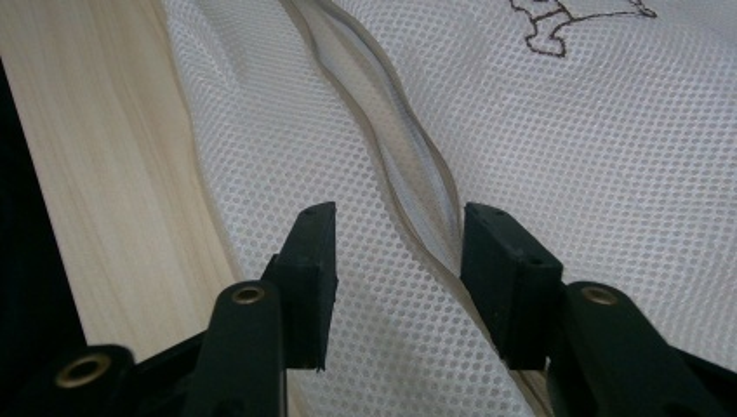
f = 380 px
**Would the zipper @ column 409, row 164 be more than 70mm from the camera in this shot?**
yes

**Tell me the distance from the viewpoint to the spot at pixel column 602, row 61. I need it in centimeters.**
18.4cm

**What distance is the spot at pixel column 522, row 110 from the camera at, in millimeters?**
181mm

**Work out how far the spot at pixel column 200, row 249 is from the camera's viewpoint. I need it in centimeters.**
16.0cm

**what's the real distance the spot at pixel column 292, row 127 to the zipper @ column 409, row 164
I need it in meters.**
0.058m

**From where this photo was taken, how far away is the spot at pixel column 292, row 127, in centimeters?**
17.9cm

